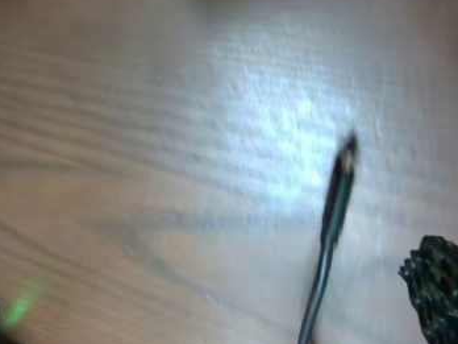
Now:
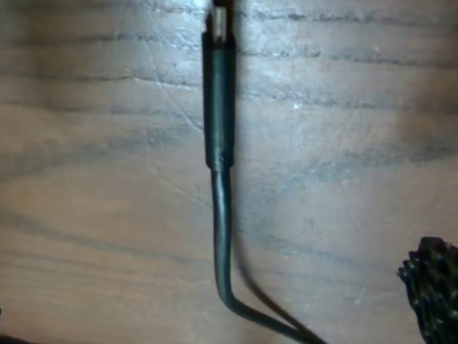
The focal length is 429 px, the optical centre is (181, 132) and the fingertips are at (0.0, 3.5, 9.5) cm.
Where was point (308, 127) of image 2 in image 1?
[385, 235]
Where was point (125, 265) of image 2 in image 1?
[219, 318]
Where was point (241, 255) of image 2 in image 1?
[314, 326]
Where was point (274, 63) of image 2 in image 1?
[371, 192]
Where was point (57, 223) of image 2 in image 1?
[184, 271]
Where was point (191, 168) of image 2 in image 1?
[298, 248]
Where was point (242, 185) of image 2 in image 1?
[334, 267]
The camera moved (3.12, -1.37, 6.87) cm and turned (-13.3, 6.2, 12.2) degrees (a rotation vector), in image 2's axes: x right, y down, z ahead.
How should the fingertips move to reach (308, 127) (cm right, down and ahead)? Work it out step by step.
In image 1: (385, 235)
Lens distortion: small
Corrected for the turn = (385, 235) rotated by (13.3, -6.2, -12.2) degrees = (334, 94)
Parallax in y = 94 - 127 = -33 px
Pixels from centre = 94 - 132 = -38 px
Depth = (focal length × move down - pixels from centre × move ahead) / parallax = (429 × (-1.37) - (-38) × 6.87) / (-33) = (-587.73 - (-261.06)) / (-33) = -326.67 / (-33) = 9.9 cm
Right of the camera = (x - centre x) × depth / focal length = (308 - 181) × 9.9 / 429 = 2.9 cm
Down from the camera = (y - centre y) × depth / focal length = (127 - 132) × 9.9 / 429 = -0.1 cm
Offset = (right, down, depth) - fingertips = (2.9, -0.1, 9.9) - (0.0, 3.5, 9.5) = (2.9, -3.6, 0.4) cm
Would closing now pinch that exact spot? no
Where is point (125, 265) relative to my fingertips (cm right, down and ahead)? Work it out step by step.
In image 1: (219, 318)
Lens distortion: small
Corrected for the turn = (219, 318) rotated by (13.3, -6.2, -12.2) degrees = (197, 202)
Parallax in x = 197 - 125 = 72 px
Pixels from centre = 197 - 181 = 16 px
Depth = (focal length × move right - pixels from centre × move ahead) / parallax = (429 × 3.12 - 16 × 6.87) / 72 = (1338.48 - 109.92) / 72 = 1228.56 / 72 = 17.1 cm
Right of the camera = (x - centre x) × depth / focal length = (125 - 181) × 17.1 / 429 = -2.2 cm
Down from the camera = (y - centre y) × depth / focal length = (265 - 132) × 17.1 / 429 = 5.3 cm
Offset = (right, down, depth) - fingertips = (-2.2, 5.3, 17.1) - (0.0, 3.5, 9.5) = (-2.2, 1.8, 7.6) cm
Would closing now pinch that exact spot? no
